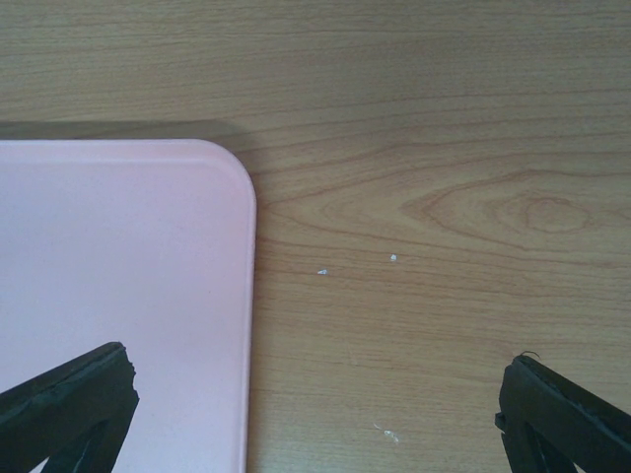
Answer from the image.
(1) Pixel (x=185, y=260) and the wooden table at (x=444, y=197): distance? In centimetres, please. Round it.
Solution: 13
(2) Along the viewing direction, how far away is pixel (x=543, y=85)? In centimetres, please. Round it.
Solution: 19
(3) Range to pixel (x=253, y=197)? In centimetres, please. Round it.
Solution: 19
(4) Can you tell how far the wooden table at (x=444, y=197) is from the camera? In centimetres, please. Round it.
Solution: 19
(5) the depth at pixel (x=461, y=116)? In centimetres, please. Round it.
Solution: 19
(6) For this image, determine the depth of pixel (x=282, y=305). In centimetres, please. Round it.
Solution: 19
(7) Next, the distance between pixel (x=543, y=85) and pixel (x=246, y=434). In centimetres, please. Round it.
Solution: 22
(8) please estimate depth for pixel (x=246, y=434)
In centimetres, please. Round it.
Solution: 18
